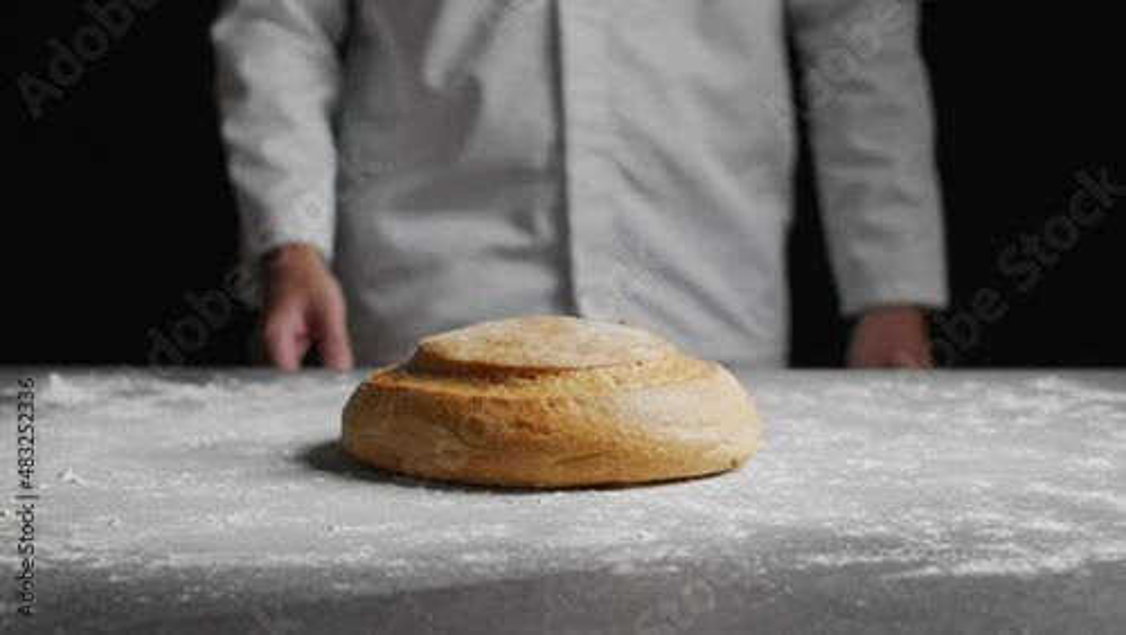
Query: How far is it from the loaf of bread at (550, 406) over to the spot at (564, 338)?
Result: 6 cm
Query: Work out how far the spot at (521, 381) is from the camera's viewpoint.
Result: 129 cm
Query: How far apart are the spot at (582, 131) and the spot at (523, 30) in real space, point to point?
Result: 11 cm
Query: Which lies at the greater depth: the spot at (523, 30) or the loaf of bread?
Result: the spot at (523, 30)
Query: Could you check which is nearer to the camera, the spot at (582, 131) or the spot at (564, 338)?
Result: the spot at (564, 338)
